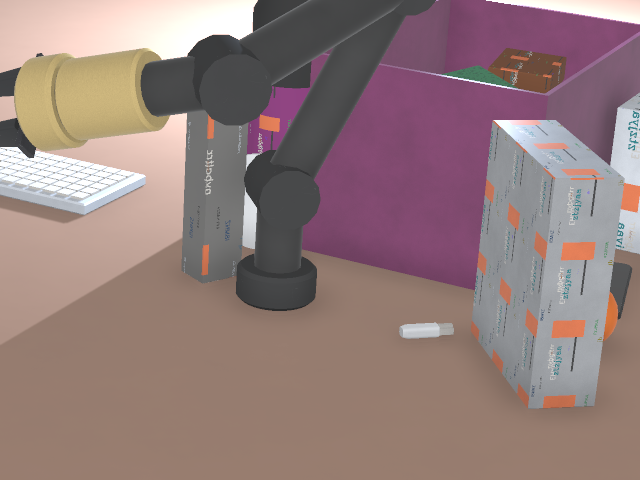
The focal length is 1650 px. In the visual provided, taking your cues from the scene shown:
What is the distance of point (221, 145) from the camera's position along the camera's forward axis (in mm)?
1648

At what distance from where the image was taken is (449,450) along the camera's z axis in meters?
1.38

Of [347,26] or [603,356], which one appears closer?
[347,26]

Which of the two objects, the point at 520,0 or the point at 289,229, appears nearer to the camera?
the point at 289,229

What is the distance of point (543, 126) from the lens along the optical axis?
5.029 feet

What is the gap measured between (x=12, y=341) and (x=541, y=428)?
492 millimetres

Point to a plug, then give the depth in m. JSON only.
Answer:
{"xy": [425, 330], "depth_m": 1.591}

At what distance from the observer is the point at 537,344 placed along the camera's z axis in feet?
4.73

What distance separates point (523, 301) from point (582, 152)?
0.466ft

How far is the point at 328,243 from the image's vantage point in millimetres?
1784

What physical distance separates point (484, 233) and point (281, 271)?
0.21 metres

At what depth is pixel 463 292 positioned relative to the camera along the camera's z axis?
5.621 ft

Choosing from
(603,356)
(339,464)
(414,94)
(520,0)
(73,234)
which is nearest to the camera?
(339,464)

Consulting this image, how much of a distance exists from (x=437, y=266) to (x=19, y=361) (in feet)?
1.54

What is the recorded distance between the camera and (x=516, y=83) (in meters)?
1.91

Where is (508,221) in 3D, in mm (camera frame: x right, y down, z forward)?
(172, -17, 1505)

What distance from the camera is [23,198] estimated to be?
188.6cm

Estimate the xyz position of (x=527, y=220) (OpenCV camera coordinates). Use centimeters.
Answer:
(18.3, -1.7, 145.6)
